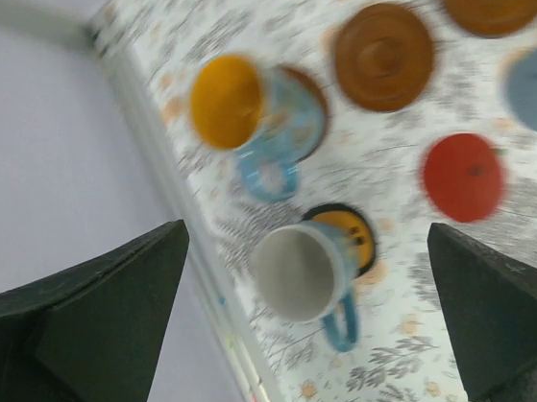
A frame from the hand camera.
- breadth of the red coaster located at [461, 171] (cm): 7.2
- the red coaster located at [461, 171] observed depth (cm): 39.2
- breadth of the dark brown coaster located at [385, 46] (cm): 9.9
